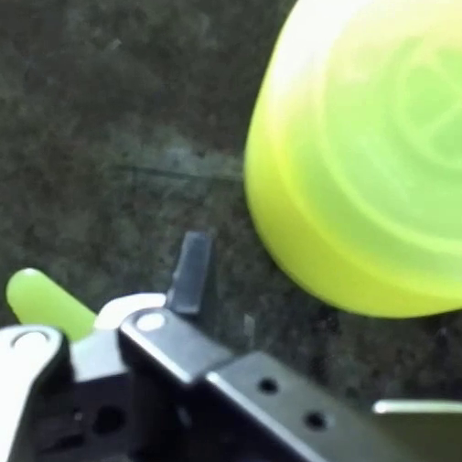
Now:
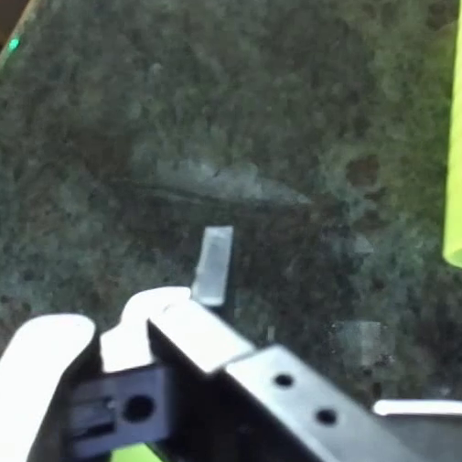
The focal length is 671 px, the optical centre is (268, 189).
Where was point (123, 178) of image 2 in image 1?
[58, 52]
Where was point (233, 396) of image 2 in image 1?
on the gripper
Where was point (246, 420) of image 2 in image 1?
on the gripper
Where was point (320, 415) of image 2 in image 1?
on the gripper
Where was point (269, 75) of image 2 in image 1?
out of view
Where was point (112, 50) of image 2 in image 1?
out of view
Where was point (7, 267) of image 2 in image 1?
out of view
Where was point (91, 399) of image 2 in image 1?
on the gripper
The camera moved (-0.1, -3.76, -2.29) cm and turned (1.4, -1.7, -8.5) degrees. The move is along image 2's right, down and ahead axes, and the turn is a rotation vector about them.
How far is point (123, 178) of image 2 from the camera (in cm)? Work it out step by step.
Same point in image 1: (58, 52)
Lens distortion: small
With the camera's turn undone = (58, 52) rotated by (-1.4, 1.7, 8.5) degrees = (102, 42)
Disparity in y = 42 - 178 = -136 px
Pixels from centre = 42 - 189 = -147 px
Depth = (focal length * move down - pixels from centre * move ahead) / disparity = (671 * (-3.76) - (-147) * (-2.29)) / (-136) = (-2522.96 - 336.63) / (-136) = -2859.59 / (-136) = 21.0 cm
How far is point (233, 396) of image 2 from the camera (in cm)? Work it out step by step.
Same point in image 1: it moves with the camera, so can't triangulate
Depth ≈ 9.1 cm
